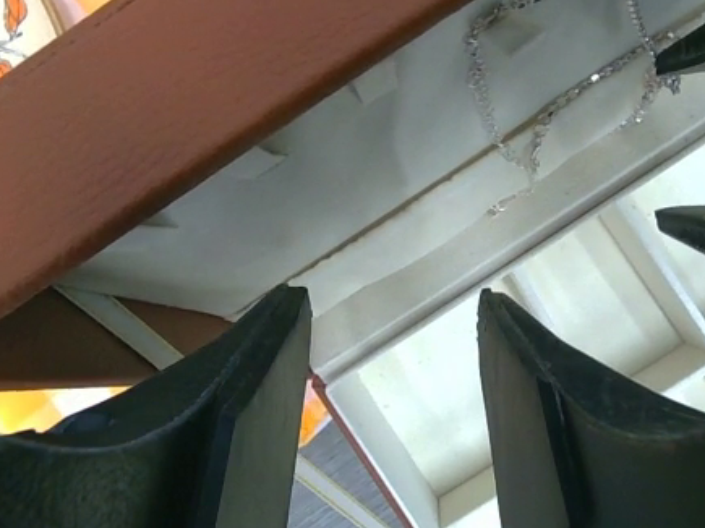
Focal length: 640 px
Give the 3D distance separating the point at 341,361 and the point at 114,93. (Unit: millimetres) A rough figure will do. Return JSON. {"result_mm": 175}
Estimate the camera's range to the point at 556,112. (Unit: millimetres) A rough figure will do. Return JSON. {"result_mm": 182}
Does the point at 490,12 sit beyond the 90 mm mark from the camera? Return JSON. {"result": true}
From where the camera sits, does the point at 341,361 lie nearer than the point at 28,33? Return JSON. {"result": true}
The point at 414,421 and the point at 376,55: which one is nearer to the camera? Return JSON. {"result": "point at 376,55"}
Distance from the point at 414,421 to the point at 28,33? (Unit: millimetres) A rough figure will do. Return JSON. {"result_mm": 247}
